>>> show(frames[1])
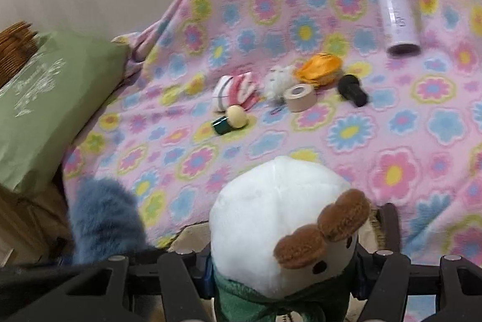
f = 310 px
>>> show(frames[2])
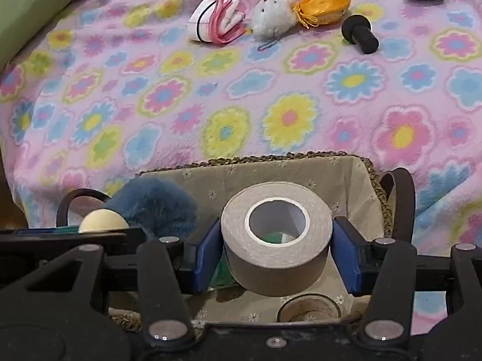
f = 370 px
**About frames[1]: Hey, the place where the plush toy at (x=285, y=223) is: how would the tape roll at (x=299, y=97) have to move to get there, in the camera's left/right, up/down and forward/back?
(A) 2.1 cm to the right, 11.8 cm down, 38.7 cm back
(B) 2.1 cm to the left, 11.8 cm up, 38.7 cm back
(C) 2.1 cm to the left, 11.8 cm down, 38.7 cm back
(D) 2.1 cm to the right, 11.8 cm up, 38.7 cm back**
(C) 2.1 cm to the left, 11.8 cm down, 38.7 cm back

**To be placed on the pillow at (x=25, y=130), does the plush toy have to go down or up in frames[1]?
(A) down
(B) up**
(B) up

